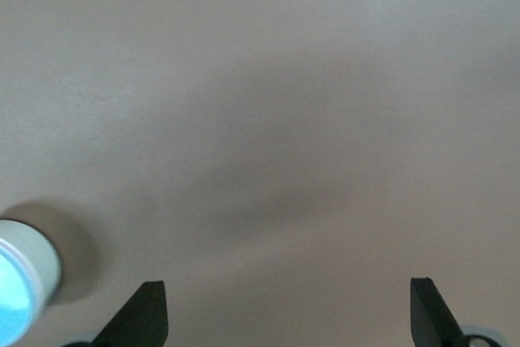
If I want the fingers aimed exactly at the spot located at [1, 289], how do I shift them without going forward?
Correction is 294 millimetres left and 117 millimetres down.
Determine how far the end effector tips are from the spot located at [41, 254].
About 360 millimetres straight-line.
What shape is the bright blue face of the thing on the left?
round
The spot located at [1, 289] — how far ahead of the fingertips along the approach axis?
227 millimetres or so.
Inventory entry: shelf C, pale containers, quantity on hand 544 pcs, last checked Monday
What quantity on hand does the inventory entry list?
544 pcs
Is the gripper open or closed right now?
open
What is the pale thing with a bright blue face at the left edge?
a cup or lidded container
